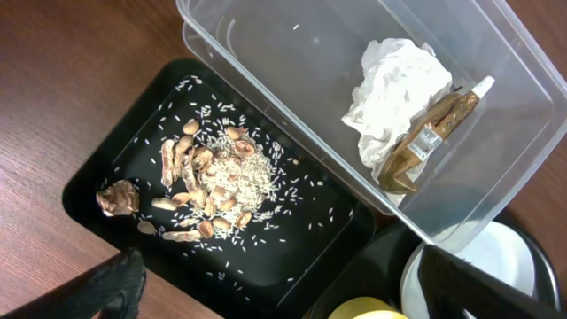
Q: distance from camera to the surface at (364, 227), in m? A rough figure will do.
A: 0.35 m.
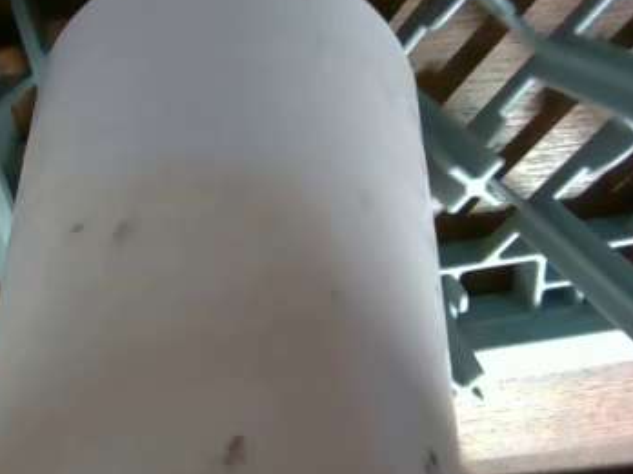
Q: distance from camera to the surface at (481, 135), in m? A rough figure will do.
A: 0.20 m.
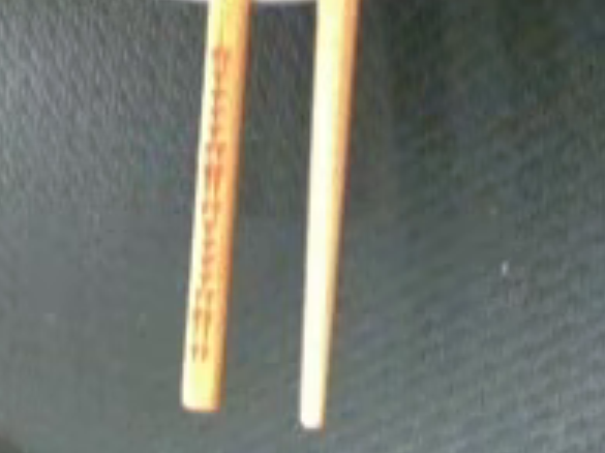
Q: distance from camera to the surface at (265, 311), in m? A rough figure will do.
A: 0.24 m.
